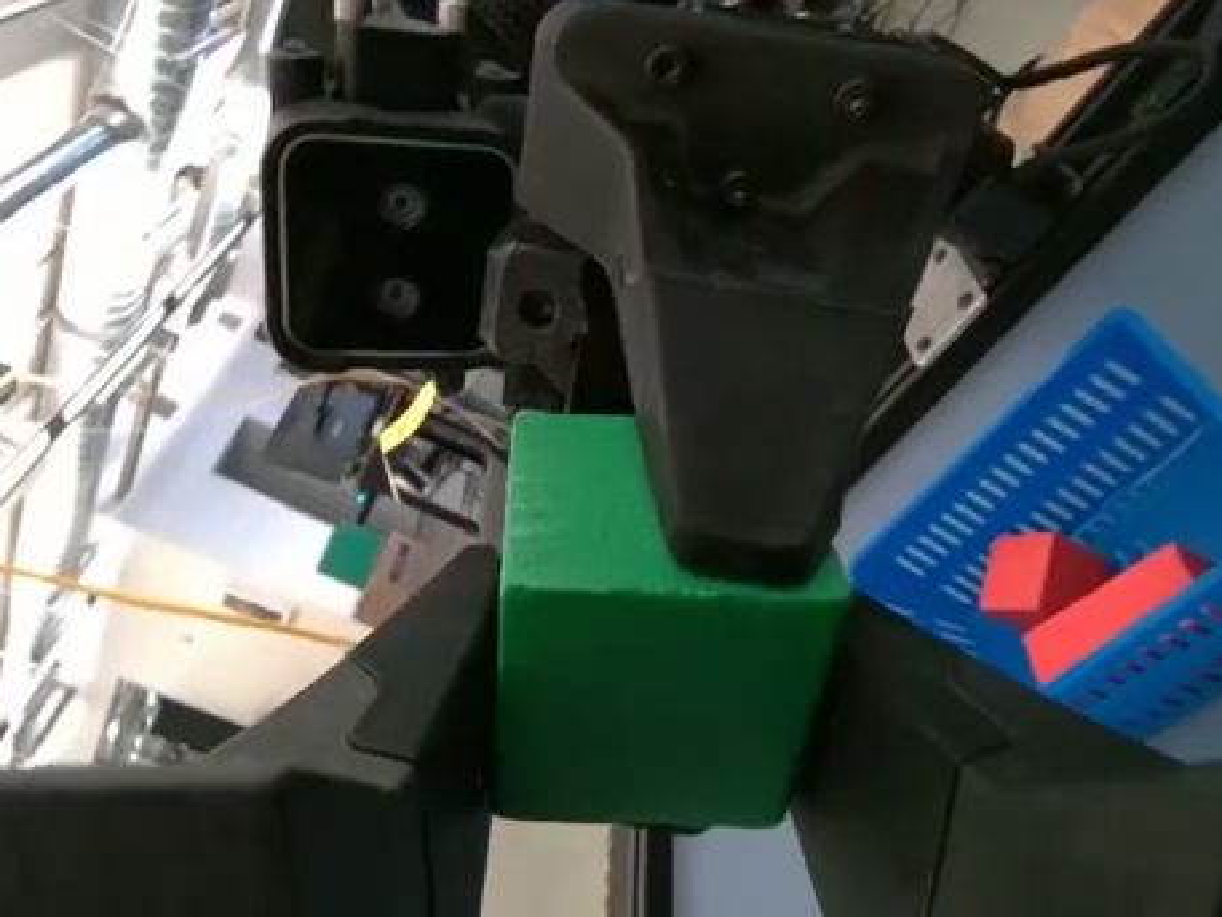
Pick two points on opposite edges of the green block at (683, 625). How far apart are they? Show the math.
Physical span ≈ 3.0 cm
Edges: (501, 614), (837, 635)
Apparent span = sqrt((837 - 501)^2 + (635 - 614)^2) = 337 px
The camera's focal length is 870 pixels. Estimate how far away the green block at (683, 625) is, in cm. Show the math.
Distance from the camera = focal length * physical span / apparent span = 870 * 3.0 / 337 = 7.7 cm
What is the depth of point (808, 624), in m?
0.078
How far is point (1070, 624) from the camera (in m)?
0.292
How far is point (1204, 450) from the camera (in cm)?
30.9
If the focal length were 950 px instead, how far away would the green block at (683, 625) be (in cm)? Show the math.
Distance from the camera = focal length * physical span / apparent span = 950 * 3.0 / 337 = 8.5 cm
